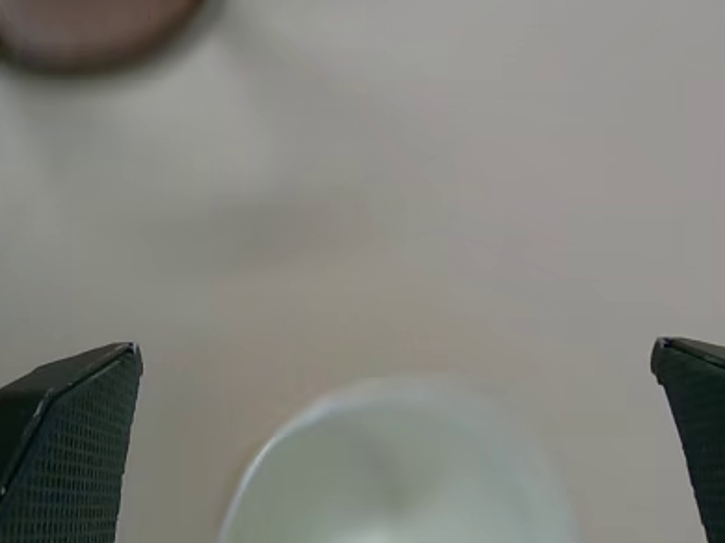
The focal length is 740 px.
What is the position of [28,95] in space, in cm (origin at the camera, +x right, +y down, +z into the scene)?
(-10.2, -5.4, 21.9)

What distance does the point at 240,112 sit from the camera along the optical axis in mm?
239

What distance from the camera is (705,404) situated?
0.301 feet

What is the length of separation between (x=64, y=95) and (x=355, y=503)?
0.154 metres

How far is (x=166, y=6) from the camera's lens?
0.751ft

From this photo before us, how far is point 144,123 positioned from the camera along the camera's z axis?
9.02 inches

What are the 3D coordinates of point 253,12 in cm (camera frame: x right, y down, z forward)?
(-3.7, -8.7, 24.5)

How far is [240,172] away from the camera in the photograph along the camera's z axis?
236 mm

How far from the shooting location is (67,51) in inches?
8.57

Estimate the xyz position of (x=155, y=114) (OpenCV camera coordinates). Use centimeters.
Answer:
(-6.6, -5.0, 23.1)

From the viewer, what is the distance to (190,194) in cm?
23.0

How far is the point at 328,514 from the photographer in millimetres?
218

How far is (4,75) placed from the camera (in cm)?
21.7
